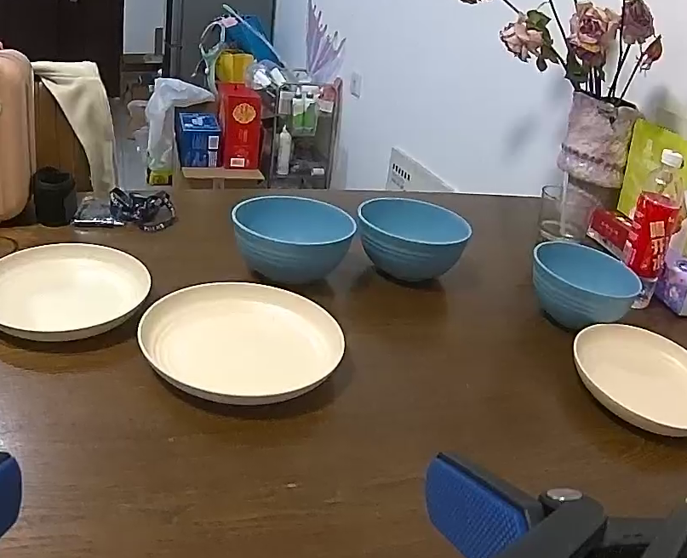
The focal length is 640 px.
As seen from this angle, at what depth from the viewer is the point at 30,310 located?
647mm

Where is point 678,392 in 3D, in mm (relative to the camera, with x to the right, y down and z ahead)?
(412, 130, 689)

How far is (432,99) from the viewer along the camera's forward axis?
6.136 feet

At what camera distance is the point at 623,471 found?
56.3 cm

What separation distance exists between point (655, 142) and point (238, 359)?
0.813 m

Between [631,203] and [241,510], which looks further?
[631,203]

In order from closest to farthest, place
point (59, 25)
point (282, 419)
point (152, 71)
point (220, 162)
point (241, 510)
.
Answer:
point (241, 510) < point (282, 419) < point (220, 162) < point (59, 25) < point (152, 71)

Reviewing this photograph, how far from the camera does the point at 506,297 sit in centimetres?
85.5

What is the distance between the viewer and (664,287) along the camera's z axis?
912 millimetres

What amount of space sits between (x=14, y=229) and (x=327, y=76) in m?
2.059

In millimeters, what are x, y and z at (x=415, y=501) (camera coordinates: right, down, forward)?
(63, 179, 497)

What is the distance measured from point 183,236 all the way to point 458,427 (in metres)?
0.489

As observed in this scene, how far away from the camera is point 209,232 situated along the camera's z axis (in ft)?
2.964

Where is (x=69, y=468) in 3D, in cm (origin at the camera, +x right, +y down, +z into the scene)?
(-21.5, 15.2, 45.9)

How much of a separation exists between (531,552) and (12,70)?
34.19 inches

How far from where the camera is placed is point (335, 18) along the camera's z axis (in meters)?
2.556

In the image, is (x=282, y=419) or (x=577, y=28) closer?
(x=282, y=419)

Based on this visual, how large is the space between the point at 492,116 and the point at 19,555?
1.489 m

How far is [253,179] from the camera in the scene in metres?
2.393

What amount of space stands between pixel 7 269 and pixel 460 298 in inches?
22.55

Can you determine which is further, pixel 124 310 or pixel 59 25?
pixel 59 25

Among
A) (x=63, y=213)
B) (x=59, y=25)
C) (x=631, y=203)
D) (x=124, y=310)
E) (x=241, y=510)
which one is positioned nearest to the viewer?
(x=241, y=510)

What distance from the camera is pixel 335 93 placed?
100.80 inches
